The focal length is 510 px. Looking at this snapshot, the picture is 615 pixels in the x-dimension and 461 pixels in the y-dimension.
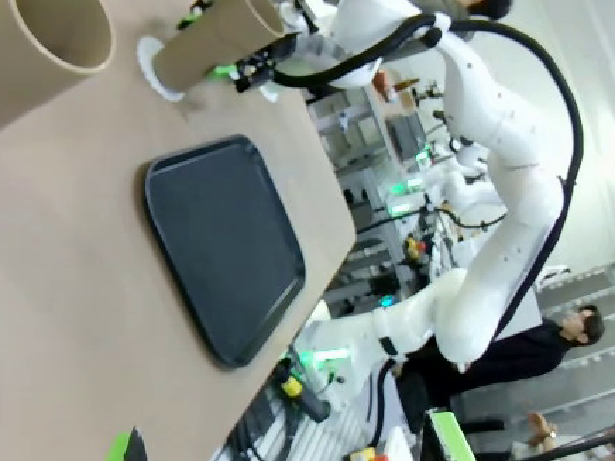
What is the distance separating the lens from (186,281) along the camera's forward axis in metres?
0.537

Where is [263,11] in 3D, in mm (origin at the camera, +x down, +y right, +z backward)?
(-267, -49, -586)

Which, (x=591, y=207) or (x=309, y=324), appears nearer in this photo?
(x=309, y=324)

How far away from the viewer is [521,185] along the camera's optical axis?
26.96 inches

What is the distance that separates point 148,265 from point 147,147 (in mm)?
142

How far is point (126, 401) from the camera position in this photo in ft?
1.362

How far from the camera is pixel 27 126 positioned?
0.405 m

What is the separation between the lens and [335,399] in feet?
3.488

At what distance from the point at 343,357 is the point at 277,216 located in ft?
1.296

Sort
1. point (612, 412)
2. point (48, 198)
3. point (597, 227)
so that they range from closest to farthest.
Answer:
point (48, 198) < point (612, 412) < point (597, 227)

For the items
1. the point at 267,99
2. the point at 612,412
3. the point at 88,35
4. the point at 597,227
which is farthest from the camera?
the point at 597,227

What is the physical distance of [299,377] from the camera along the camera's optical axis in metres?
0.951

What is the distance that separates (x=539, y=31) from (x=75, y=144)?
5.173m

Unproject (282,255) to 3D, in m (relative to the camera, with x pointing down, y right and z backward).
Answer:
(0.038, -0.036, -0.763)

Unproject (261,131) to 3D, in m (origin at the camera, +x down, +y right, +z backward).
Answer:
(-0.167, -0.075, -0.850)

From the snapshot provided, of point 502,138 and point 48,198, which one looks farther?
point 502,138

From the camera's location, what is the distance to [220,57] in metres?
0.599

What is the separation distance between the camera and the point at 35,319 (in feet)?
1.182

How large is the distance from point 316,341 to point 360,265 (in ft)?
5.784

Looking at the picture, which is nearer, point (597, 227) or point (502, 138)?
point (502, 138)

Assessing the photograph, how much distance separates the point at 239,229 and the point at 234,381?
0.670 feet

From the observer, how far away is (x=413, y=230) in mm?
2760

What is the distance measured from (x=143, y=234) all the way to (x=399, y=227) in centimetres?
233.0
